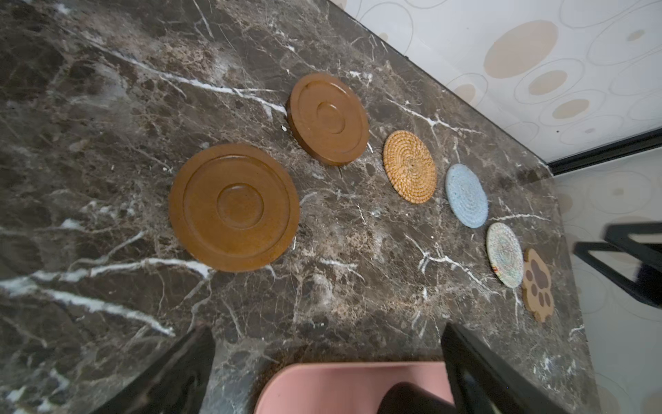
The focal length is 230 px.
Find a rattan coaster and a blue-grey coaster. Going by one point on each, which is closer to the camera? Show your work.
Rattan coaster: at (408, 158), depth ≈ 34.2 cm
Blue-grey coaster: at (467, 199), depth ≈ 39.3 cm
Depths: 34.2 < 39.3
Answer: rattan coaster
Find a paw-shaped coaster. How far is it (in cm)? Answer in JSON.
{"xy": [536, 283], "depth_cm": 44.6}
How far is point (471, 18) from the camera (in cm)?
38.1
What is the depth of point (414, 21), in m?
0.391
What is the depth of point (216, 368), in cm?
18.1
